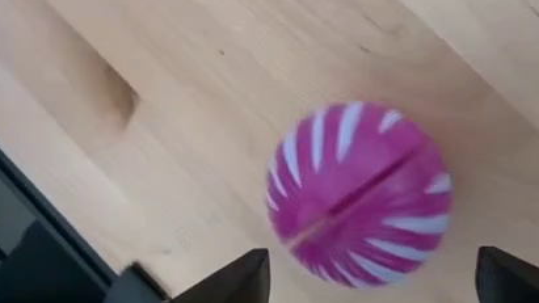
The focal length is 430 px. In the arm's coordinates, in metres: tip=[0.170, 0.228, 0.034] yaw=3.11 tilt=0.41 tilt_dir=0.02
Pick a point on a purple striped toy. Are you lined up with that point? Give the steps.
Purple striped toy: at (359, 181)
Spot straight below the gripper: (375, 261)
Error right in the image ≈ -0.006 m
Error up in the image ≈ 0.020 m
Image right, in the arm's axes = (cos(yaw), sin(yaw)) = (cos(3.11), sin(3.11)) = (-1.000, 0.032)
Image up, in the arm's axes = (-sin(yaw), cos(yaw)) = (-0.032, -1.000)
Move = error right × image right + error up × image up = -0.006 × (-1.000, 0.032) + 0.020 × (-0.032, -1.000) = (0.005, -0.020) m
New position = tip + move = (0.170, 0.228) + (0.005, -0.020) = (0.175, 0.208) m
Length of the move = √(0.005² + (-0.020)²) = 0.021 m
Lined up (within 0.02 m)? 0.021 ≥ 0.02, so no
